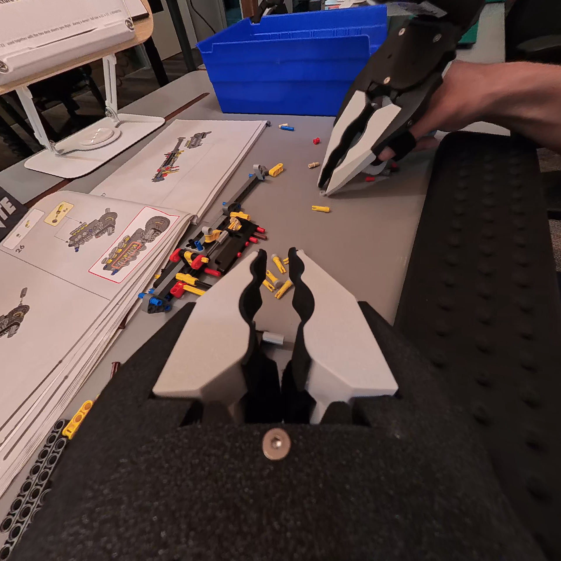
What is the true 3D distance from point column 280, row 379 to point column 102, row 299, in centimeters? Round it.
About 18 cm.
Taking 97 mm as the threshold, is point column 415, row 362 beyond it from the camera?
No.
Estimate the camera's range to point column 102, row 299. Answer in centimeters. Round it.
About 22 cm.
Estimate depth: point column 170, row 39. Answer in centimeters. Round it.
About 363 cm.
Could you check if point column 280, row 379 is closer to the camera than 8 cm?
No.
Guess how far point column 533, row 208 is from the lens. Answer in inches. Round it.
About 8 in.
